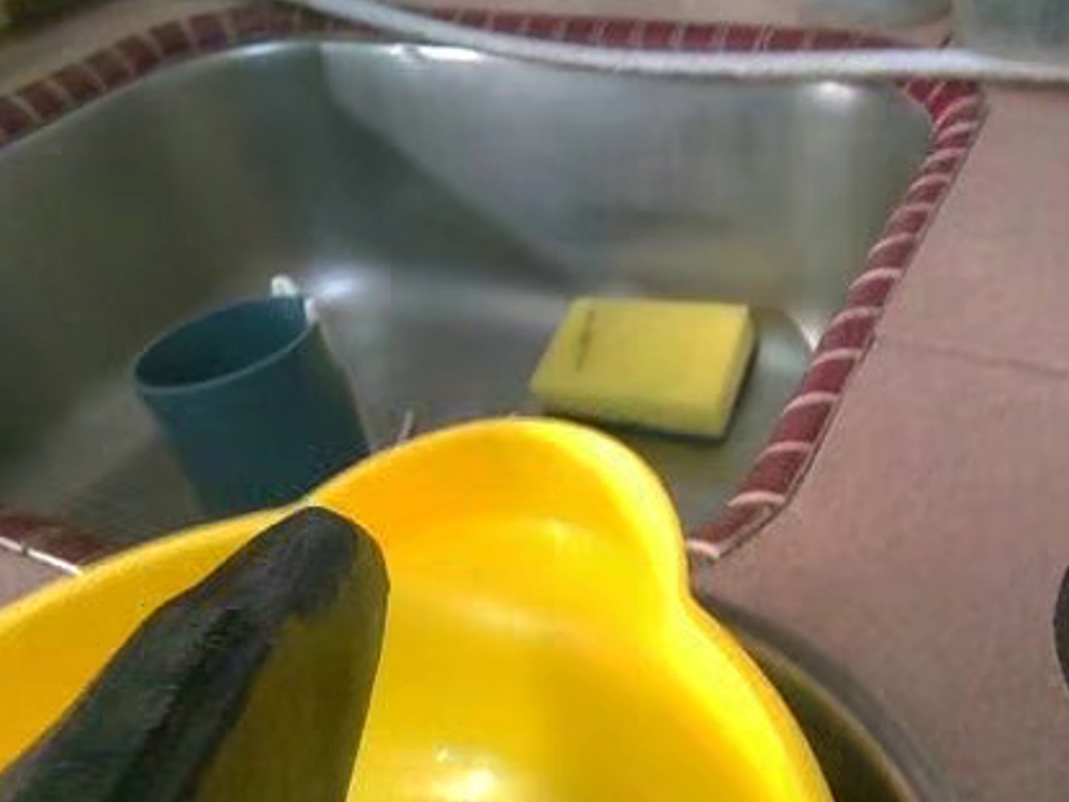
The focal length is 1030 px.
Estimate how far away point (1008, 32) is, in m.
0.351
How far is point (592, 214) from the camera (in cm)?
50.9
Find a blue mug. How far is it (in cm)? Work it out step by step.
Location: (245, 389)
Opposite edges: (172, 445), (335, 363)
Size in the image = √((335 - 172)² + (445 - 363)²) = 182 px
Physical size ≈ 7.2 cm
Distance = focal length × physical size / size in the image = 1030 × 7.2 / 182 = 40.7 cm
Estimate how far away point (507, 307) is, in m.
0.560
